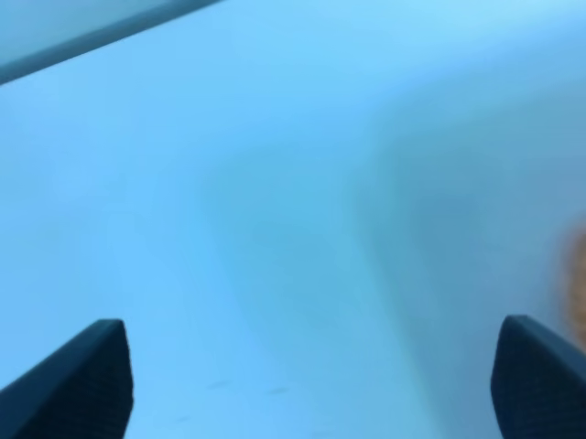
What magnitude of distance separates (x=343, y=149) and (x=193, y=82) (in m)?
0.097

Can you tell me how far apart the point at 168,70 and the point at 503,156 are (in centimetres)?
20.1

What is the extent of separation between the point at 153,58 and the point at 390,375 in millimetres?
231

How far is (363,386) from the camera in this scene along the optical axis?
1.042 ft

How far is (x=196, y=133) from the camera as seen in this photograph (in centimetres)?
32.8

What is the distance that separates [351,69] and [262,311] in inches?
5.90

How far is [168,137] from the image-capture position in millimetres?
329

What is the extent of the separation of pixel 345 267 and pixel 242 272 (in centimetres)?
6.0

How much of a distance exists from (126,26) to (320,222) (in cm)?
17.2

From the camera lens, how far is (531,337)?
0.347ft

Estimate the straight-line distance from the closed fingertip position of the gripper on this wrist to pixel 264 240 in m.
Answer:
0.202

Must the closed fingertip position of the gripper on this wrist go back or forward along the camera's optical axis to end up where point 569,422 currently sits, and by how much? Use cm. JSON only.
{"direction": "back", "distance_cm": 4.1}

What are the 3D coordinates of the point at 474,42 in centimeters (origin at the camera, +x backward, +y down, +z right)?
(-32.0, -10.3, 10.1)

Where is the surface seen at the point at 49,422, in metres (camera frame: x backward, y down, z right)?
(-0.082, 0.029, -0.036)

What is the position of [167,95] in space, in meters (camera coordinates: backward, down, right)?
(-0.330, -0.076, -0.077)

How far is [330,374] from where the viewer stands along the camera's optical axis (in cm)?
31.9

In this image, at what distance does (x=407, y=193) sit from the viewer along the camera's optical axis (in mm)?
319

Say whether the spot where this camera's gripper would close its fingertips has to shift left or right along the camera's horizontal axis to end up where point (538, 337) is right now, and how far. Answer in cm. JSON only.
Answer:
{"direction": "right", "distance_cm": 4.2}

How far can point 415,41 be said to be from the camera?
1.058ft

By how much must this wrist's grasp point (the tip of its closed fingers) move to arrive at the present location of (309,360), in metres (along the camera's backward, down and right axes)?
(-0.196, 0.049, 0.003)

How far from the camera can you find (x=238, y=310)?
323mm

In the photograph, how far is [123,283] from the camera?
328 millimetres
